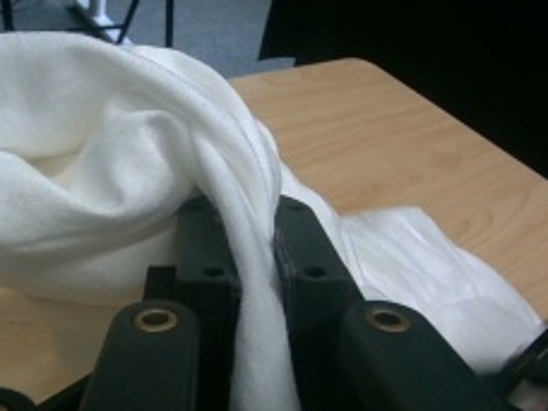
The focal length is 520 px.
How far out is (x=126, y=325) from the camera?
70mm

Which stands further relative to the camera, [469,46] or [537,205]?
[469,46]

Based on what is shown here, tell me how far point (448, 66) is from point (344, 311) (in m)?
1.137

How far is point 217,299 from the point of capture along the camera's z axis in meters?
0.081

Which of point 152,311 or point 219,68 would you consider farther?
point 219,68

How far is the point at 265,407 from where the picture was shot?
78 mm

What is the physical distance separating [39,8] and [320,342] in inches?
85.54

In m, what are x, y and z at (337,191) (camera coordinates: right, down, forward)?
(0.049, -0.011, 0.434)

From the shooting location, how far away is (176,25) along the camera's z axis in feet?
6.944

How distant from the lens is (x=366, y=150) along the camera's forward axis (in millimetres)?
496

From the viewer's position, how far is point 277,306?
0.281 ft

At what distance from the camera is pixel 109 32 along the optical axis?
1783mm

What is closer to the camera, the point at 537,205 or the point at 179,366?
the point at 179,366

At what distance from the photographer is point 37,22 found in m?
1.805

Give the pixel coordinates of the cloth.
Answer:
(44, 171)

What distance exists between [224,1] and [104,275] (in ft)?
8.219

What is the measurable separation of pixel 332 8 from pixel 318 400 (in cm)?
139.3

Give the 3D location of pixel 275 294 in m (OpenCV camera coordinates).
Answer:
(0.000, 0.015, 0.087)
